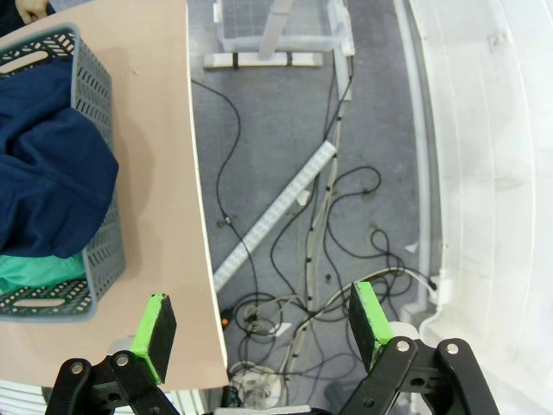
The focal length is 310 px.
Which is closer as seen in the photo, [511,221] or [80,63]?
[80,63]

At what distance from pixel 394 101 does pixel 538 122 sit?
0.727 metres

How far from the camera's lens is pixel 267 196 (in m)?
1.304

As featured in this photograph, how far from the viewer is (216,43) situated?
120.7 centimetres

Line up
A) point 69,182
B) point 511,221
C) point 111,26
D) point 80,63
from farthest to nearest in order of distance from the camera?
point 511,221, point 111,26, point 80,63, point 69,182

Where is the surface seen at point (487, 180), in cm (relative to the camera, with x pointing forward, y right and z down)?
(102.0, 81.9, -13.8)

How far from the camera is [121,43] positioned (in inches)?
13.74

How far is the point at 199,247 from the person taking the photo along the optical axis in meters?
0.391

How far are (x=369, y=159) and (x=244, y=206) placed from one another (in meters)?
0.589

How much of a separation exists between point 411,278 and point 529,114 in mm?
945

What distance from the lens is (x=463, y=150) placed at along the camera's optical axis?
114.1 cm

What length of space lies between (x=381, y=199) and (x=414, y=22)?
942 mm

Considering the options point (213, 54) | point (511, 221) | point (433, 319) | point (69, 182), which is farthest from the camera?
point (433, 319)

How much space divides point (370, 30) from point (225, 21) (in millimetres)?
693

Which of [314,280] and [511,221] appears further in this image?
[314,280]

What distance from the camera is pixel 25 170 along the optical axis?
195 millimetres

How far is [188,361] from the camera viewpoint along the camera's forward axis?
40.4 centimetres

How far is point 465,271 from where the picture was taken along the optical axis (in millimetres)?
1190

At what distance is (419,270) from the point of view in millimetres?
1431

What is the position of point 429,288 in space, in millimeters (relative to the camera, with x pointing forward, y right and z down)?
(1347, 725, 344)

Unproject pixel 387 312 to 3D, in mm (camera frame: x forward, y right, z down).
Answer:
(1428, 546, 474)

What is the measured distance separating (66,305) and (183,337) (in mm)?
173
